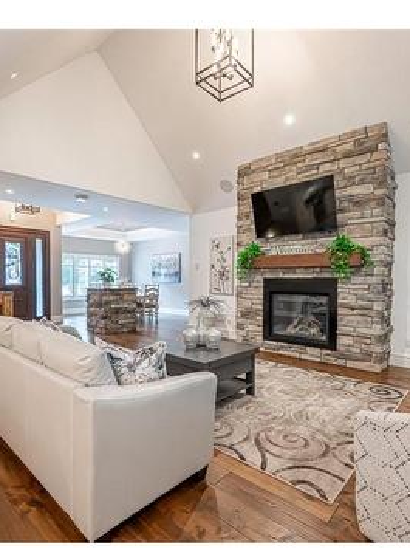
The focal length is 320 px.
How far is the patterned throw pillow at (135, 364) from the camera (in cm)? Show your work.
Edge pixels: (94, 343), (165, 347)
True size: about 38.6 cm
Apparent size = sqrt((165 - 94)^2 + (347 - 343)^2) = 71 px
Depth = focal length * true size / apparent size = 320 * 38.6 / 71 = 174.0 cm
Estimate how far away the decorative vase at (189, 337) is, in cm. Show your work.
Edge pixels: (190, 326), (190, 349)
True size: about 21.8 cm
Apparent size = 349 - 326 = 23 px
Depth = focal length * true size / apparent size = 320 * 21.8 / 23 = 303.3 cm
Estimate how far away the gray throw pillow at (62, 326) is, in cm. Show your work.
Edge pixels: (37, 319), (81, 335)
True size: about 42.1 cm
Apparent size = sqrt((81 - 37)^2 + (335 - 319)^2) = 47 px
Depth = focal length * true size / apparent size = 320 * 42.1 / 47 = 286.6 cm
